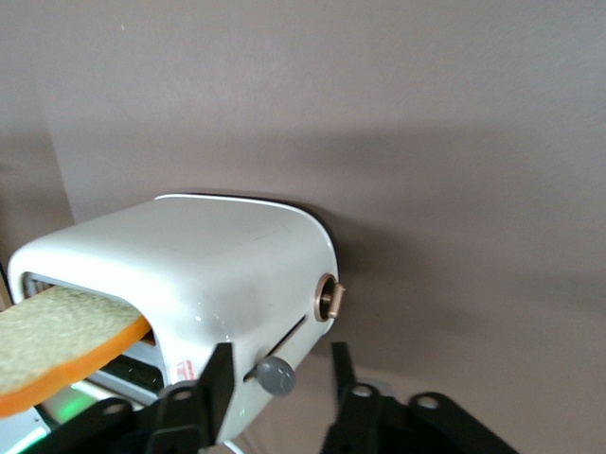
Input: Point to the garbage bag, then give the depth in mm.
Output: I can't see the garbage bag here.
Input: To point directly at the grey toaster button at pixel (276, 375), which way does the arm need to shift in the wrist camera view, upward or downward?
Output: down
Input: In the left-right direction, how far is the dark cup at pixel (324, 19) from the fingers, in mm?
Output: I can't find the dark cup in this picture.
